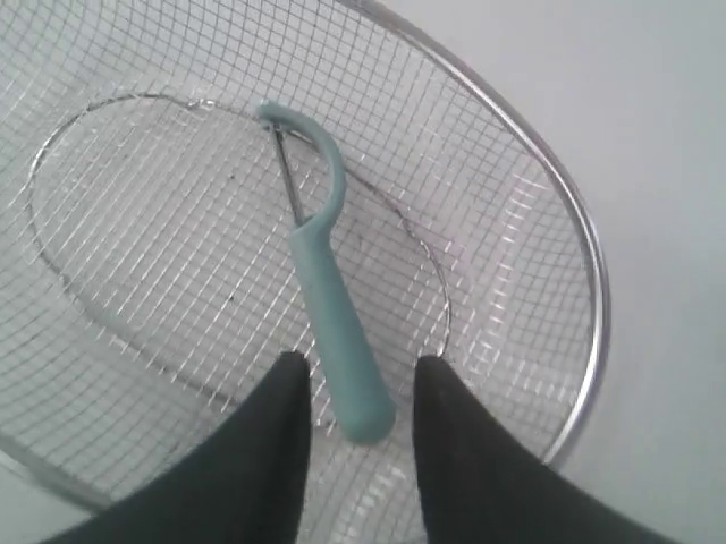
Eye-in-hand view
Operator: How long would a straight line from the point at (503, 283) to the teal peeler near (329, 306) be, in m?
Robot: 0.080 meters
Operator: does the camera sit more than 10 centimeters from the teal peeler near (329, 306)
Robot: yep
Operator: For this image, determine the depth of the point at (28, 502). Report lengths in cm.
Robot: 23.9 centimeters
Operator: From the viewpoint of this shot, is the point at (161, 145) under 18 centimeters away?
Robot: nope
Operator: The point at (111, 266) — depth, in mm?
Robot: 263 millimeters
